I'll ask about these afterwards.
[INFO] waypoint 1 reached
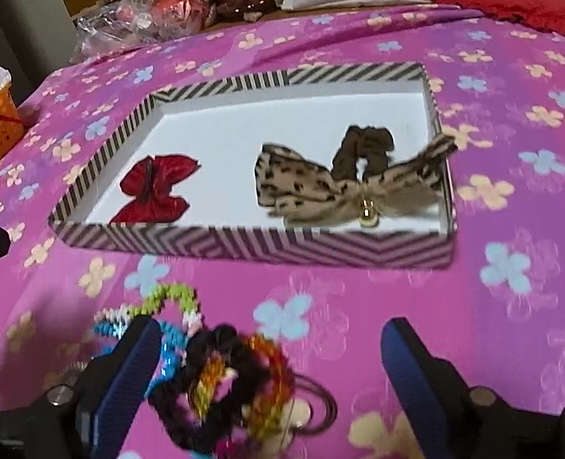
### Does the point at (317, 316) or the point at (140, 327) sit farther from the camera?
The point at (317, 316)

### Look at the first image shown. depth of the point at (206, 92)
39.8 centimeters

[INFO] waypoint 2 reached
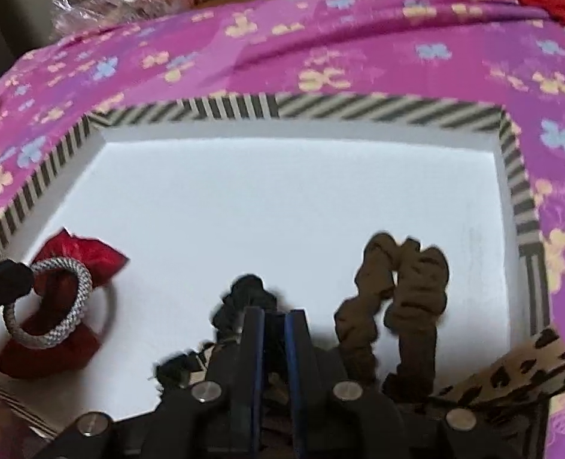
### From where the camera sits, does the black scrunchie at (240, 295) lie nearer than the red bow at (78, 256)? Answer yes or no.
Yes

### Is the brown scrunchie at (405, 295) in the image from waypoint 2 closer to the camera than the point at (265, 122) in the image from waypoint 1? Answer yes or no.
Yes

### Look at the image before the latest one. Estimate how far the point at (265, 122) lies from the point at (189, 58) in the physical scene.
34.7 centimeters

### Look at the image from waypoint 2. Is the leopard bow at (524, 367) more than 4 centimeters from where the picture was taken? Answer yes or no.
Yes

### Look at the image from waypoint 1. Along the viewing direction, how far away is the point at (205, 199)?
30.0 centimeters

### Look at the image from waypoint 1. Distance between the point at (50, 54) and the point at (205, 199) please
170.8 centimeters

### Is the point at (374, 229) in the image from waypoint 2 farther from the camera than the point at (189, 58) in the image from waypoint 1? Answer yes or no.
No

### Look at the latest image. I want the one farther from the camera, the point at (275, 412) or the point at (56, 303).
The point at (56, 303)

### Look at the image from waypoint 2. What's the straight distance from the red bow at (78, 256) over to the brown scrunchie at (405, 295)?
18.0 centimeters

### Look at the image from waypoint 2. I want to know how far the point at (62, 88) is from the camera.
46.0 centimeters

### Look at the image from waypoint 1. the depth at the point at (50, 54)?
136.1 centimeters

